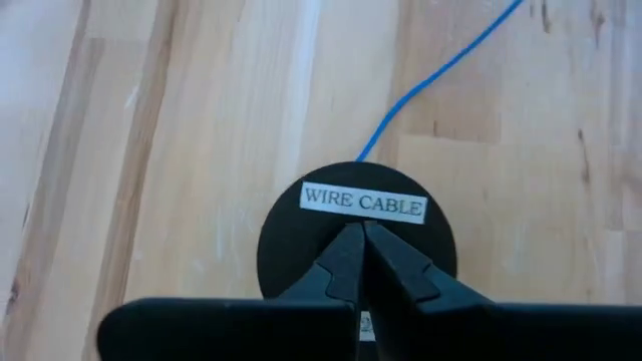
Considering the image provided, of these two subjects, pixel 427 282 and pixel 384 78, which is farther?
pixel 384 78

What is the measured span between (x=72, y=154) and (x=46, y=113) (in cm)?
2.9

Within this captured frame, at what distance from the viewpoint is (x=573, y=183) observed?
0.137 m

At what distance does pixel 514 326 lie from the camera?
0.114 feet

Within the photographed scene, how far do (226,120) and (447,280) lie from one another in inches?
5.00

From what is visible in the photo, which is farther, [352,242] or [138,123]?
[138,123]

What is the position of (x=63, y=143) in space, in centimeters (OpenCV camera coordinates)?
(-13.3, -2.1, 16.4)

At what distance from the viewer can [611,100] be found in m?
0.141

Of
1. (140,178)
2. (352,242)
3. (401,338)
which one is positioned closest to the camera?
(401,338)

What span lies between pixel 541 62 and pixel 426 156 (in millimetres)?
69

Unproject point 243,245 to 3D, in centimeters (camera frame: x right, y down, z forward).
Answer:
(-3.6, 2.8, 14.7)

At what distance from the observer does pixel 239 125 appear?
0.156 meters

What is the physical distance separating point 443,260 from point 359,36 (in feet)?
0.363

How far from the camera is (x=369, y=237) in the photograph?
0.090 metres

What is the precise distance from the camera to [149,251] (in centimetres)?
15.0

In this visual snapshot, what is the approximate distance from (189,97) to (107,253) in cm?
8.4

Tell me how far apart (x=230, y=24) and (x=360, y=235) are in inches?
5.27

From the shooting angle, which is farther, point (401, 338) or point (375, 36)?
point (375, 36)

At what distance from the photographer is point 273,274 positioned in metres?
0.113

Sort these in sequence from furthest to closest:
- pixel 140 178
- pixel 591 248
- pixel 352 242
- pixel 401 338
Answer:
pixel 140 178 → pixel 591 248 → pixel 352 242 → pixel 401 338

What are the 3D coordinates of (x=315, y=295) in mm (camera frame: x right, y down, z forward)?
(-2, 21, 60)

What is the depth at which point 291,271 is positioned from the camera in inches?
4.39

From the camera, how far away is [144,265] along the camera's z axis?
150 mm
